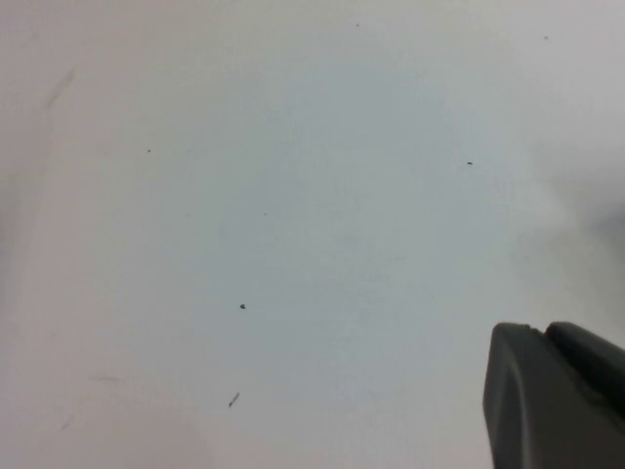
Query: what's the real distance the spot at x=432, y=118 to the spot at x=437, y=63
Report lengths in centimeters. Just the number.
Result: 6.4
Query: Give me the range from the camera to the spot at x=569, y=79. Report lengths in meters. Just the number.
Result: 0.396
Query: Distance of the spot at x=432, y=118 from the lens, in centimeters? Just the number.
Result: 39.4
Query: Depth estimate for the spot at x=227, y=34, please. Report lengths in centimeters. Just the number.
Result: 48.4
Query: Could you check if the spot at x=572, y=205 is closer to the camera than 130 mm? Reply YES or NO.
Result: NO.
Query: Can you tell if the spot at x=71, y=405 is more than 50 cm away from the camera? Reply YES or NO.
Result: NO.
